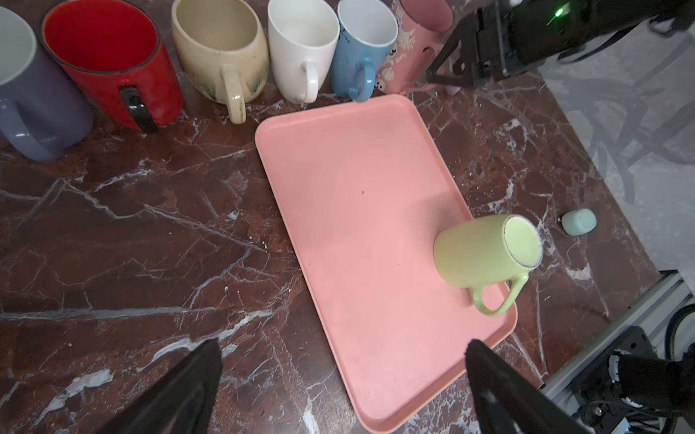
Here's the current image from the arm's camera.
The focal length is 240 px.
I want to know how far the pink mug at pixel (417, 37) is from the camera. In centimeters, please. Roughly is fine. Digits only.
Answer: 32
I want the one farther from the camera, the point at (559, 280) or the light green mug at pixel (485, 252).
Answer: point at (559, 280)
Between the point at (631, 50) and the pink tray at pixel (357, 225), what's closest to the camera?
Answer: pink tray at pixel (357, 225)
